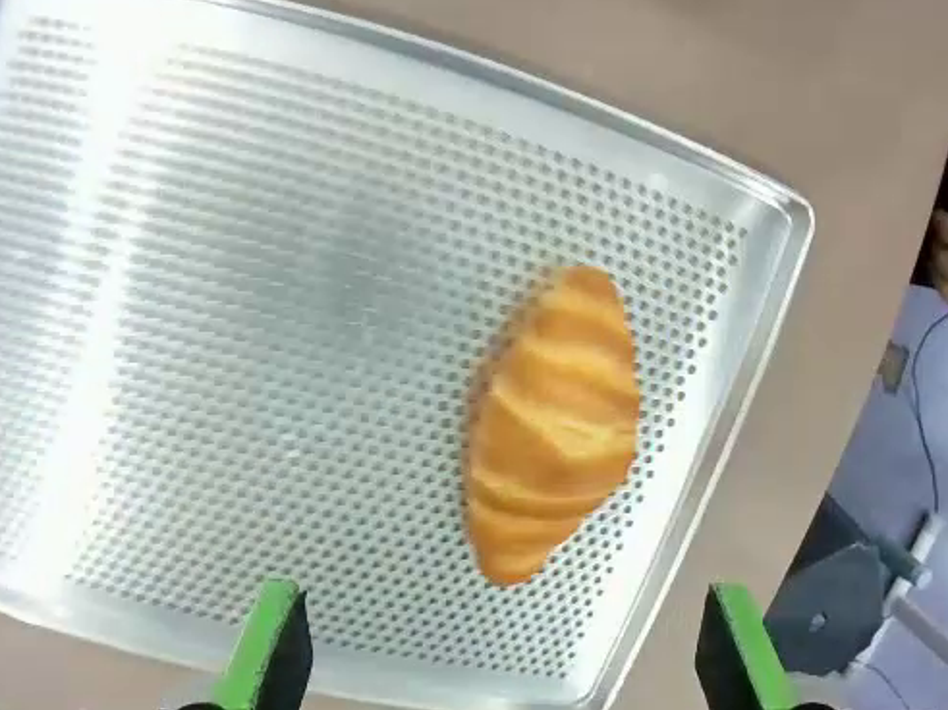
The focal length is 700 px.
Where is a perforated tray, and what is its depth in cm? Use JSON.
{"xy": [232, 230], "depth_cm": 26.9}
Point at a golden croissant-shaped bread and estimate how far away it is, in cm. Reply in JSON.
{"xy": [553, 429], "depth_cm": 27.0}
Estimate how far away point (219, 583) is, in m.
0.313
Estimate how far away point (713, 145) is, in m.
0.296
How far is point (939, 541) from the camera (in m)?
1.625
